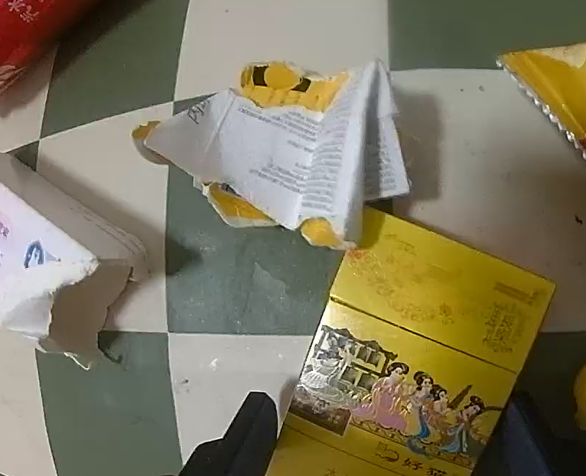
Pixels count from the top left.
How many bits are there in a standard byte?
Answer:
Eight bits
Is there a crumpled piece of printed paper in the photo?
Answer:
Yes, a crumpled piece of paper with printed text is visible.
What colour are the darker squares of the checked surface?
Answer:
The darker squares are a greyish green.
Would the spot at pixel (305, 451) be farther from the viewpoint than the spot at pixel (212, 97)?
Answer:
no
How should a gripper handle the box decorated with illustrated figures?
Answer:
It should grasp the box by its opposite sides with gentle pressure, so that the box is not crushed.
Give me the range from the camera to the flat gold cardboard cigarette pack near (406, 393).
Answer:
10 centimeters
